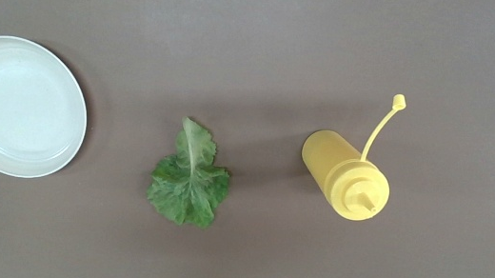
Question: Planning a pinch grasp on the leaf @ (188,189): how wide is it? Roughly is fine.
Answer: 11 cm

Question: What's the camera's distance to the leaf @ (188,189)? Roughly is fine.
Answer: 55 cm

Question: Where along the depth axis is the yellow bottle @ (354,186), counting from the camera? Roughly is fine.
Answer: 38 cm

